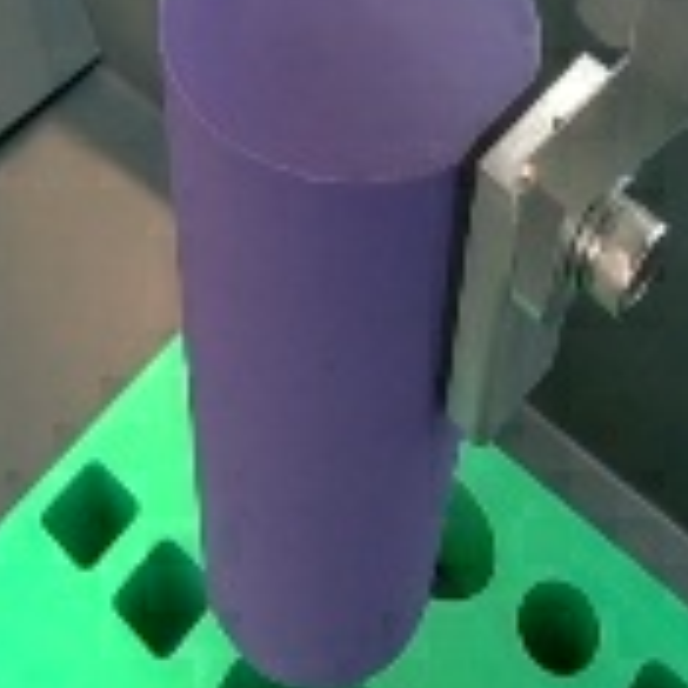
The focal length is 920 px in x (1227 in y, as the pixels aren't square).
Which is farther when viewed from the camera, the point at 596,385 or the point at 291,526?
the point at 596,385

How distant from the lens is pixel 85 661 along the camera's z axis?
0.961 feet

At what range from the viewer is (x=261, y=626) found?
0.580 ft

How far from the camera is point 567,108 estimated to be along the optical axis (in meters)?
0.11

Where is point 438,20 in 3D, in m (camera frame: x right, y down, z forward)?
(0.012, -0.031, 0.122)

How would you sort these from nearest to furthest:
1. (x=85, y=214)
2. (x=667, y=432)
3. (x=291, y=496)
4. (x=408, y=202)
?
(x=408, y=202)
(x=291, y=496)
(x=667, y=432)
(x=85, y=214)

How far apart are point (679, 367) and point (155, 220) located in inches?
10.05

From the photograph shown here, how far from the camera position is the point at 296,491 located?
0.488ft

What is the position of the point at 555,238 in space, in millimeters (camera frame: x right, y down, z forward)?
(24, -9, 108)

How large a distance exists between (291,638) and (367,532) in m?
0.03

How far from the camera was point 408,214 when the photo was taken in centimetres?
11.1

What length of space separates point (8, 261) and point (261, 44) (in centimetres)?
36.9

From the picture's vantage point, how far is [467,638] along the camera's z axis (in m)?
0.30

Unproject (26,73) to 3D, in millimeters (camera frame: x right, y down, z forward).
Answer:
(-174, -111, 504)

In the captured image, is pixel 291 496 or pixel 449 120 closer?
pixel 449 120

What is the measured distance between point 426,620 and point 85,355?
0.20m

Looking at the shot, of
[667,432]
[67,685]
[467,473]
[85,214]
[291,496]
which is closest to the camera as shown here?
[291,496]

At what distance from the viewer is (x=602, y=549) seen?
31.5cm

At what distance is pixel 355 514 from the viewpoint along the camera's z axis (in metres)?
0.15

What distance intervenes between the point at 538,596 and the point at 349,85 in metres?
0.23

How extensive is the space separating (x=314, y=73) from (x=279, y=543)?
0.07 m

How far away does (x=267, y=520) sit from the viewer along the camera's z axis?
0.512 feet

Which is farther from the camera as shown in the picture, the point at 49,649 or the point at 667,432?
the point at 667,432
